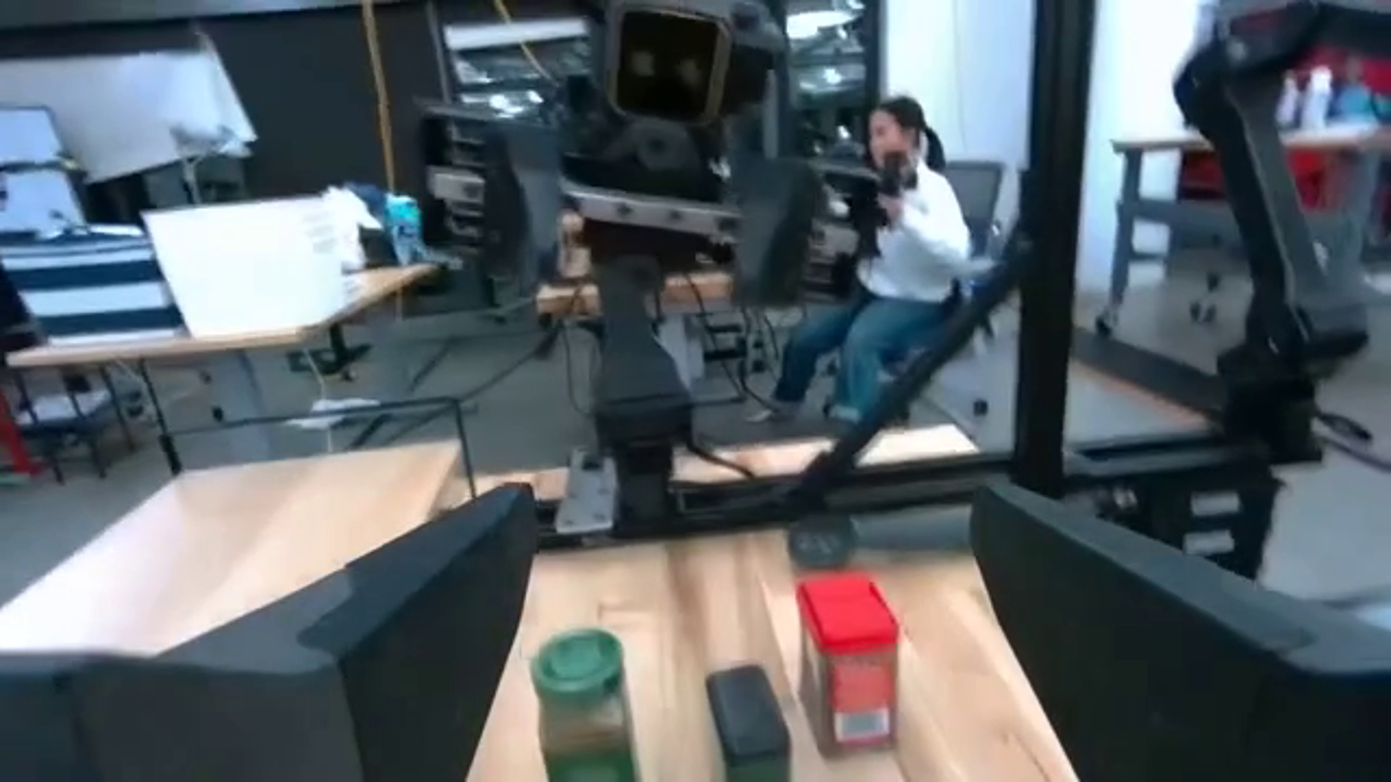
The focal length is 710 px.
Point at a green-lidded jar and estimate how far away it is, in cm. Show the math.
Position in the image: (577, 665)
Opposite edges: (540, 713), (626, 703)
Size in pixels = sqrt((626 - 540)**2 + (713 - 703)**2) = 87 px
True size ~ 4.1 cm
Distance = focal length * true size / size in pixels = 710 * 4.1 / 87 = 33.5 cm
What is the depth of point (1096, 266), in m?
3.640
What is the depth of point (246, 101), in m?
4.555
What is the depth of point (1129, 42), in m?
3.223
